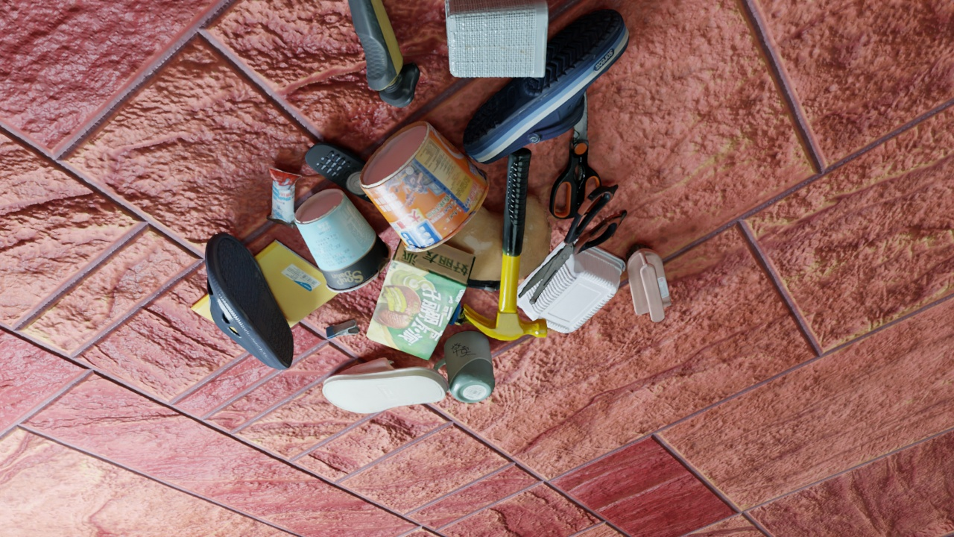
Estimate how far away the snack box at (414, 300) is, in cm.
105.8
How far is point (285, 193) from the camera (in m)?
0.949
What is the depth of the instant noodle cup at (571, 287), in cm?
114.8
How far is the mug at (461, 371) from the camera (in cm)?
122.0
